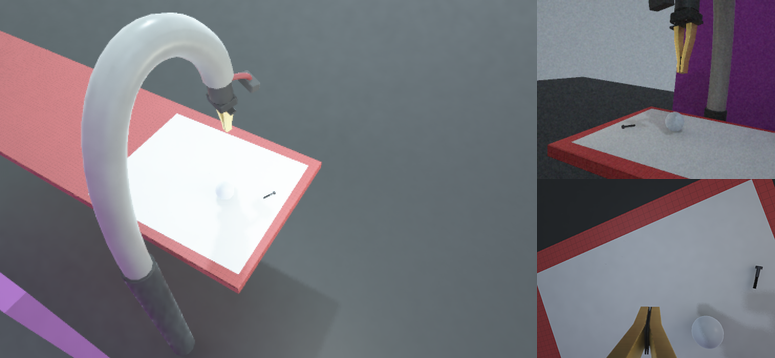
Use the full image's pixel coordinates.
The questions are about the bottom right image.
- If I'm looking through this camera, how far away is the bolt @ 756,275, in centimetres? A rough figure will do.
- 28 centimetres
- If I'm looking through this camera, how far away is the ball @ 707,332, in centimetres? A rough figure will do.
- 26 centimetres
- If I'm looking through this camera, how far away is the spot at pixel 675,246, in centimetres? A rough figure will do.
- 32 centimetres
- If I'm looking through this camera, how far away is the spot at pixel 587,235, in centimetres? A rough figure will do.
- 36 centimetres
